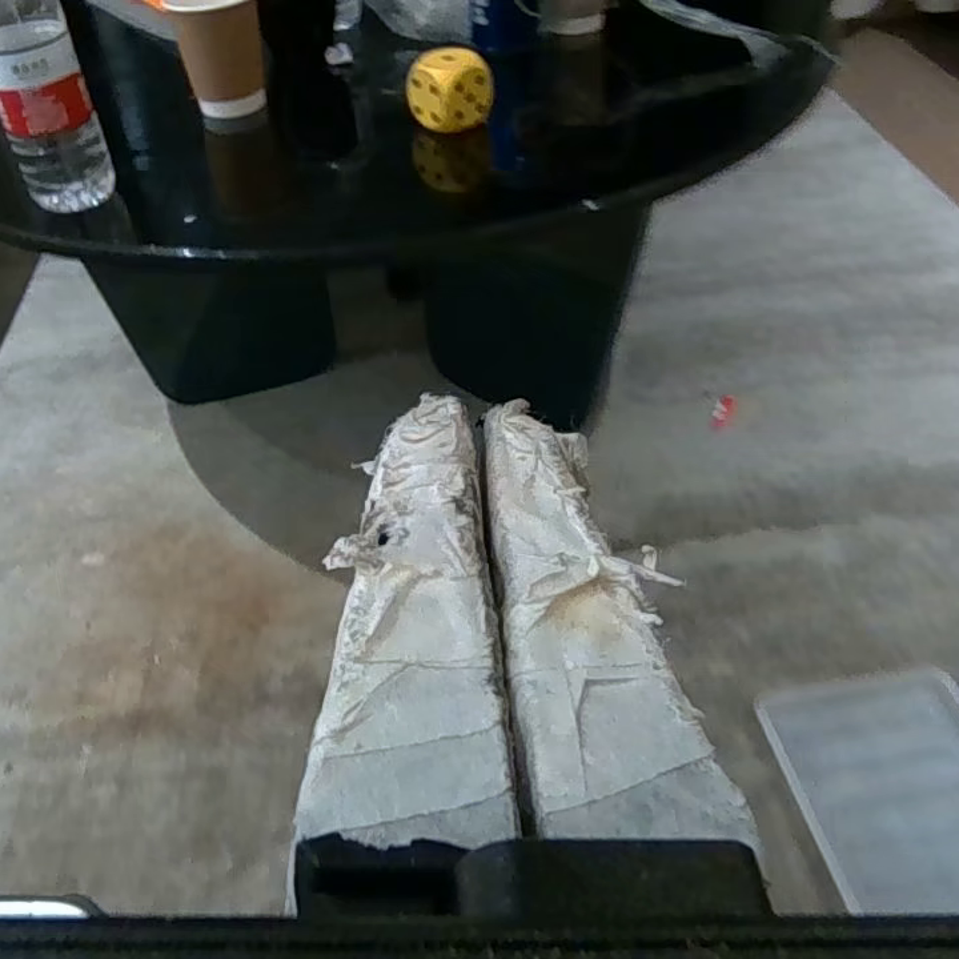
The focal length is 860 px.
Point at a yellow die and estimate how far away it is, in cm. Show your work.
Location: (446, 75)
Edge pixels: (406, 89), (492, 89)
Span in pixels = 492 - 406 = 86 px
Actual span ≈ 6.8 cm
Distance from the camera = focal length * actual span / span in pixels = 860 * 6.8 / 86 = 68.0 cm
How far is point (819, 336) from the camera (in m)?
1.132
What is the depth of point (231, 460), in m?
1.069
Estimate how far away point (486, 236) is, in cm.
58.7
